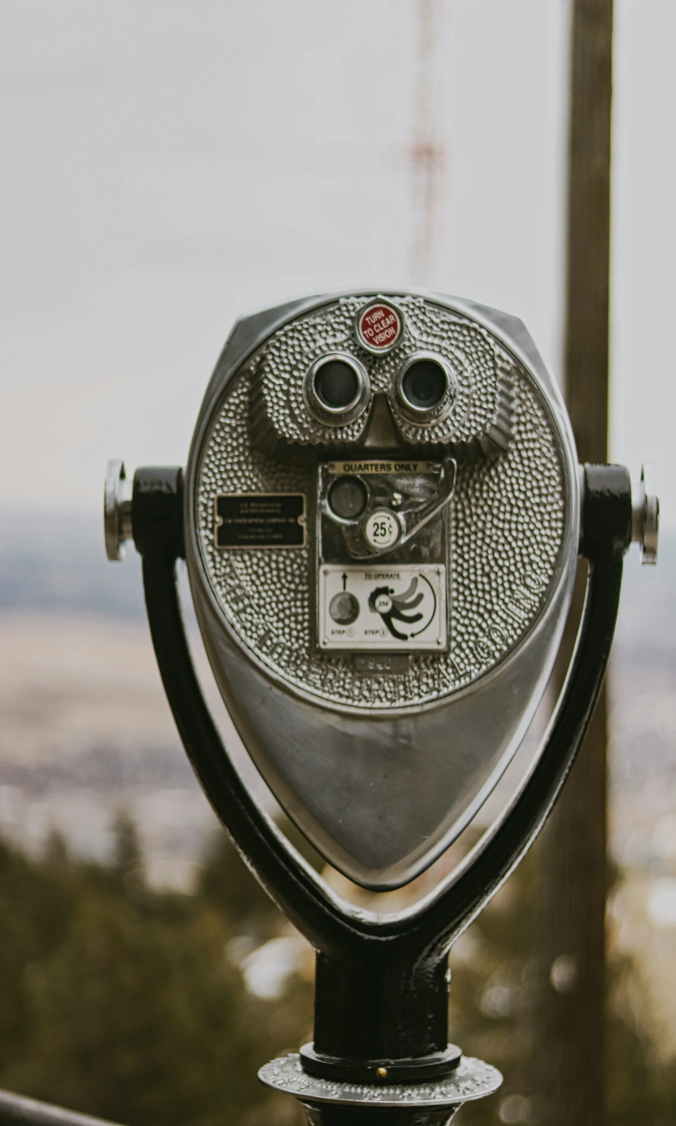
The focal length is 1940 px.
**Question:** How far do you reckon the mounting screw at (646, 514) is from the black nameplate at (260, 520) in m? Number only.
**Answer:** 0.3

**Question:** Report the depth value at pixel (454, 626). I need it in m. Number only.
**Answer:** 1.5

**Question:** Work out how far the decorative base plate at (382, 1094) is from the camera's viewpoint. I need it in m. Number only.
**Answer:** 1.5

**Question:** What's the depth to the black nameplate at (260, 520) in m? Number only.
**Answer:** 1.5

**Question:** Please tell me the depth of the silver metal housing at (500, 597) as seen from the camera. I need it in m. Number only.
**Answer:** 1.5

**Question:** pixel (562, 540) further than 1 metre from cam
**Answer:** yes

